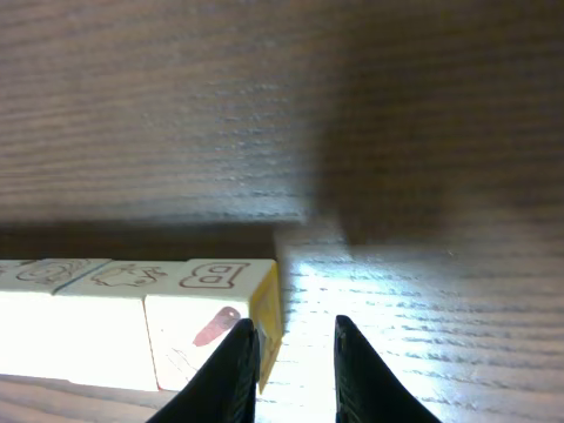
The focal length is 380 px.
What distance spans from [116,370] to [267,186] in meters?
0.070

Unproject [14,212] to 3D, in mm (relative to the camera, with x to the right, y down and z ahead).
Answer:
(-99, 0, 142)

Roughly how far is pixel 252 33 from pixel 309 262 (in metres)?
0.070

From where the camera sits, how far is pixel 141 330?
0.345ft

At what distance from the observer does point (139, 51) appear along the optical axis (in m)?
0.117

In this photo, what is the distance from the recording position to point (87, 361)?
4.42 inches

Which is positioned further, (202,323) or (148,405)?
(148,405)

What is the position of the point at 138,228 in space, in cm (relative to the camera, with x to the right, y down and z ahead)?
(-4.9, 0.6, 13.1)

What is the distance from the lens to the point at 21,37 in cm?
12.5

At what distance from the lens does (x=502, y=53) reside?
96 millimetres

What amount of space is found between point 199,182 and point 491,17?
0.093 metres

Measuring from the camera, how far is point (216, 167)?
0.120m

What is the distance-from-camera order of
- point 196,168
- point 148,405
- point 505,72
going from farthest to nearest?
1. point 148,405
2. point 196,168
3. point 505,72

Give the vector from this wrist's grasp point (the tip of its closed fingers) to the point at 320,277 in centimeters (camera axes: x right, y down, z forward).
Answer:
(1.1, -1.4, 2.6)

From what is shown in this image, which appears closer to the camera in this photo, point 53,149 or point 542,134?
point 542,134

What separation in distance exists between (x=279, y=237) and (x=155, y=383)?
55 millimetres

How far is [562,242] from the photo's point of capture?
0.102 metres

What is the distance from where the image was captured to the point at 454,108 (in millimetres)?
101

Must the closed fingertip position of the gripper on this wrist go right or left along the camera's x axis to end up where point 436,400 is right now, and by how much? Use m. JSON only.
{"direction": "right", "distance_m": 0.048}

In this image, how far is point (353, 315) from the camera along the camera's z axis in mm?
121

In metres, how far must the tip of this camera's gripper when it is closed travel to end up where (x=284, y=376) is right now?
0.043

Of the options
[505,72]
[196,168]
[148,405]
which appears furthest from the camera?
[148,405]

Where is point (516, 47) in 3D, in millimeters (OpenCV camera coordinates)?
(59, -41, 95)

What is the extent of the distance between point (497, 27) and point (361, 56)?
0.034 m

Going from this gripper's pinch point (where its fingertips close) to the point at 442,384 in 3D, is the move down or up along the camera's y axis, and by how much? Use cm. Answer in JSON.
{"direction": "down", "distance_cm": 2.0}

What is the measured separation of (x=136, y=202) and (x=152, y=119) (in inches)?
1.12

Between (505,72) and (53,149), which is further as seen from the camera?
(53,149)
